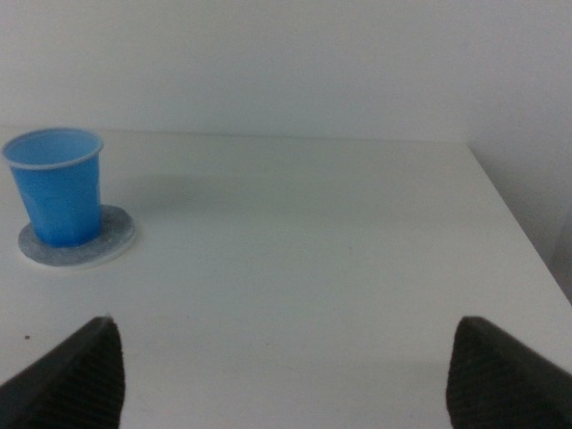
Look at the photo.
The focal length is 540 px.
(1) need distance the surface at (381, 311) to the cup near (56, 187)
(in millimetres)
Solution: 244
(2) Quick one: depth of the cup near (56, 187) in millimetres?
Solution: 374
(3) What is the Euclidean distance between the mat near (117, 229) and the surface at (240, 302) in millimetres?
Solution: 134
(4) How far is the mat near (117, 229) from me, looking through this camera in millimetres?
Solution: 437
(5) Tell me the distance from the camera to the surface at (240, 302). (in millimetres)
Solution: 373
